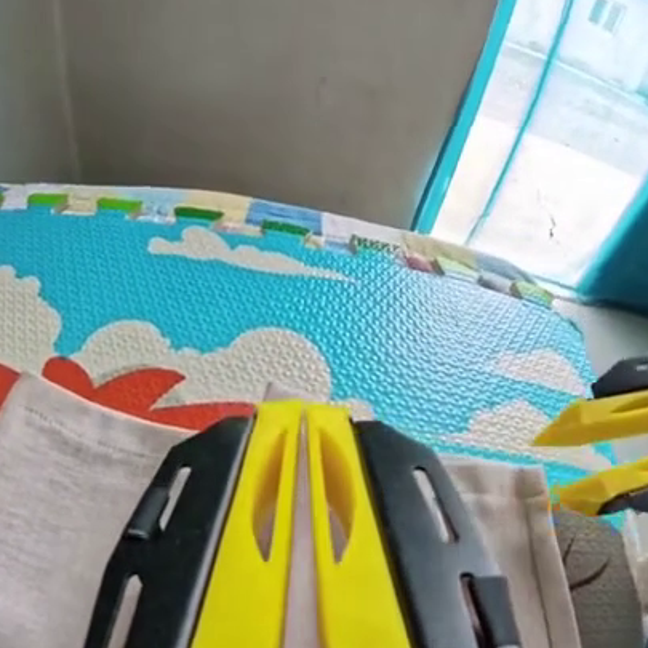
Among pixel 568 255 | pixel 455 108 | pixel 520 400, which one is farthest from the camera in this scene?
pixel 568 255

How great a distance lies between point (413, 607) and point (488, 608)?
13 mm

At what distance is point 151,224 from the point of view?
0.462 meters

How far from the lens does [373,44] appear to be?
1272 millimetres

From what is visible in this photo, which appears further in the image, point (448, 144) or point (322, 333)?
point (448, 144)

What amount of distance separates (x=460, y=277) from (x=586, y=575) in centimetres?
33.7

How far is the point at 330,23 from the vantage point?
1215 millimetres

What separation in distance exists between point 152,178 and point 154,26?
56.7 centimetres

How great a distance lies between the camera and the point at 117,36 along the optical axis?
1.142m

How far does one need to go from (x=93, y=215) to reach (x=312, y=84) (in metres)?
1.137

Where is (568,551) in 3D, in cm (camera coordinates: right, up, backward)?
(19.1, -16.6, -28.6)

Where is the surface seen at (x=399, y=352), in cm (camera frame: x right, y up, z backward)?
(6.8, -2.5, -40.4)

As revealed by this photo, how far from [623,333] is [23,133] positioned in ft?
8.634

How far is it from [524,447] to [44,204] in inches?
22.38

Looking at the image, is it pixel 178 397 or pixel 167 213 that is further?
pixel 167 213

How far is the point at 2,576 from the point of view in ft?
0.675

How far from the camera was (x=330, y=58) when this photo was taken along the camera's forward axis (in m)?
1.304

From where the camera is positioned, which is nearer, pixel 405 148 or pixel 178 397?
pixel 178 397

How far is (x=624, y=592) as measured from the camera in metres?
0.270

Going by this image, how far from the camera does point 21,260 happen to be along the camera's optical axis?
1.320ft

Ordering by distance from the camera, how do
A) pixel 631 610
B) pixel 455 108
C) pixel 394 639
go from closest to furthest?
pixel 394 639 → pixel 631 610 → pixel 455 108

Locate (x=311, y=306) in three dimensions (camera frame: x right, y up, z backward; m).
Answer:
(-0.012, 0.017, -0.422)

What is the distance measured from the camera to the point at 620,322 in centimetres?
208.8
